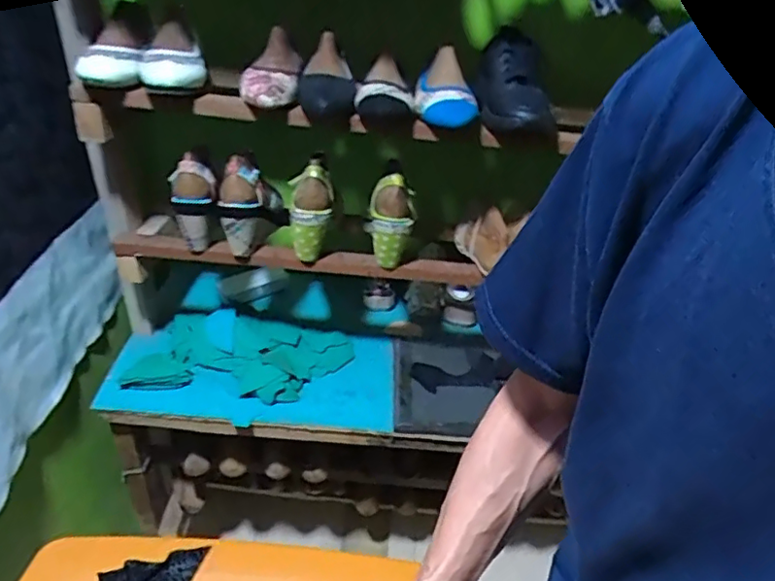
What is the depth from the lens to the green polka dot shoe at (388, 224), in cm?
93.0
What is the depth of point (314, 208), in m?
0.89
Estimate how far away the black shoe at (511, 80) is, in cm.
85.9
